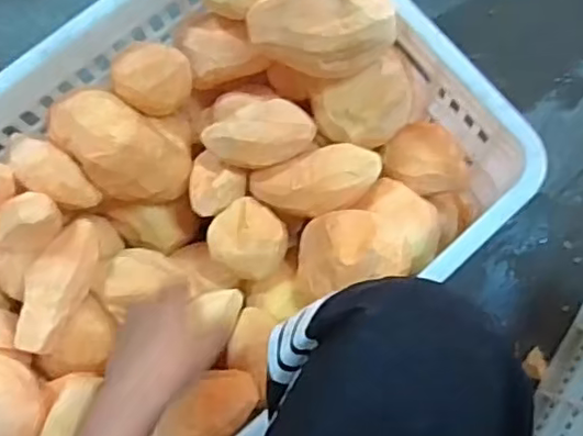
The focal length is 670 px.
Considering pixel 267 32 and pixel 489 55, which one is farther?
pixel 489 55

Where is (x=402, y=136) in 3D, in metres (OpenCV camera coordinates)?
(0.105, -0.077, 0.625)

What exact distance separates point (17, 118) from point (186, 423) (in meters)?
0.305

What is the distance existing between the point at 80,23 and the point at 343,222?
276 mm

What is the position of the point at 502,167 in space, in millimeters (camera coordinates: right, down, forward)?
(189, -45, 587)

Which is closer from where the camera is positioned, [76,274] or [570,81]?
[76,274]

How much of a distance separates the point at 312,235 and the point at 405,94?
0.481 feet

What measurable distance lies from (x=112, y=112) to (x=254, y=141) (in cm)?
12.1

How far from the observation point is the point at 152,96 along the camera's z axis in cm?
60.5

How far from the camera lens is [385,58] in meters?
0.574

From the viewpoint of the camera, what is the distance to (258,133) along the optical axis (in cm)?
58.9

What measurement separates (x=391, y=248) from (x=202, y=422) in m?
0.199

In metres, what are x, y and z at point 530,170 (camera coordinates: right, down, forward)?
(0.190, -0.037, 0.519)

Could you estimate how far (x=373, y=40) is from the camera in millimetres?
531

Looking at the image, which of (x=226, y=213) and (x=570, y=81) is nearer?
(x=226, y=213)

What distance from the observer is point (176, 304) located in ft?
1.705

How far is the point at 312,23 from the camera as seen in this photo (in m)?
0.521

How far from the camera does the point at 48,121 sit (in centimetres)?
61.5

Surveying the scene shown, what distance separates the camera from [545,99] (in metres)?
0.811

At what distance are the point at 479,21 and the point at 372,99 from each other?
0.361 meters

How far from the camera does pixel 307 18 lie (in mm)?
521

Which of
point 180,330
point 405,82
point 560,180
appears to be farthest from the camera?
point 560,180

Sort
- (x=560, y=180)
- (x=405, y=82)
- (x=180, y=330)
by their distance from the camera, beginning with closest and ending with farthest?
(x=180, y=330)
(x=405, y=82)
(x=560, y=180)
